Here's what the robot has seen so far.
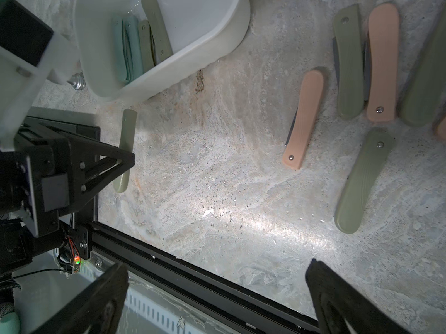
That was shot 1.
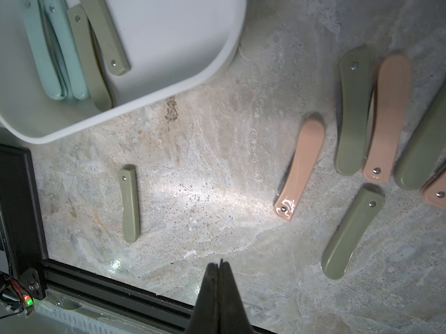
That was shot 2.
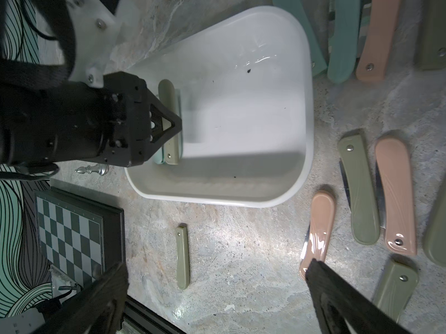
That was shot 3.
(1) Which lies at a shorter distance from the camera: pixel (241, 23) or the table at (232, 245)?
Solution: Pixel (241, 23)
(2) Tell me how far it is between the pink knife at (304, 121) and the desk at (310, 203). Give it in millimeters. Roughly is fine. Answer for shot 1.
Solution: 87 mm
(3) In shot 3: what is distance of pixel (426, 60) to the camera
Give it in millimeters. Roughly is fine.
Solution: 157 mm
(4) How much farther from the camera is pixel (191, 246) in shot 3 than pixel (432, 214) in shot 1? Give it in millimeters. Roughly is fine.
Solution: 113 mm
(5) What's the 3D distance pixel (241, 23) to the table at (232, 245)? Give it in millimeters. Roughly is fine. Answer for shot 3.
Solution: 244 mm
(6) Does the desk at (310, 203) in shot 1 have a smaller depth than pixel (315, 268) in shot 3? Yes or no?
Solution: No
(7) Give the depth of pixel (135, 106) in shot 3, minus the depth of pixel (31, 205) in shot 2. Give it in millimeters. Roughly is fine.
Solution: -115 mm
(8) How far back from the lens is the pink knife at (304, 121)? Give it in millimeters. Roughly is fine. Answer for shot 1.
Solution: 211 mm
